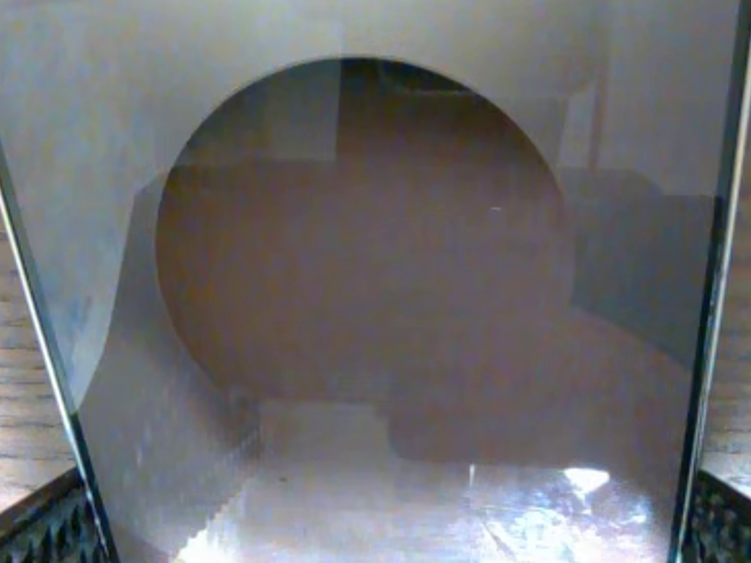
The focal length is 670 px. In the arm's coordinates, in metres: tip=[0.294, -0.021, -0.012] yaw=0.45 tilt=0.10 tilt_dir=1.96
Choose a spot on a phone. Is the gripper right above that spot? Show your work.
Phone: pixel (360, 118)
Where the gripper would land: (403, 506)
Error right in the image ≈ -0.006 m
Error up in the image ≈ 0.055 m
Image right, in the arm's axes = (cos(yaw), sin(yaw)) = (cos(0.45), sin(0.45)) = (0.900, 0.435)
Image up, in the arm's axes = (-sin(yaw), cos(yaw)) = (-0.435, 0.900)
Move = error right · image right + error up · image up = -0.006 · (0.900, 0.435) + 0.055 · (-0.435, 0.900) = (-0.029, 0.047) m
Target = tip + move = (0.294, -0.021) + (-0.029, 0.047) = (0.265, 0.026) m
Length of the move = √((-0.029)² + 0.047²) = 0.055 m
Lined up (within 0.02 m)? 0.055 ≥ 0.02, so no
